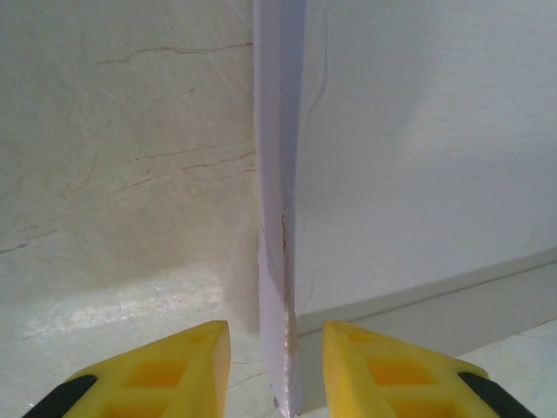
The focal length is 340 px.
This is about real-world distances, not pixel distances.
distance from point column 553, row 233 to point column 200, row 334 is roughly 20.9cm
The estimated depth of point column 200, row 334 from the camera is 8.1cm.
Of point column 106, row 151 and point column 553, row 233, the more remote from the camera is point column 553, row 233.
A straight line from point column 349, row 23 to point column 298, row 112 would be 3.2cm long.
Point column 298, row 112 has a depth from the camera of 10.8cm.
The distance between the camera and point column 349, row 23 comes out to 10.6cm.
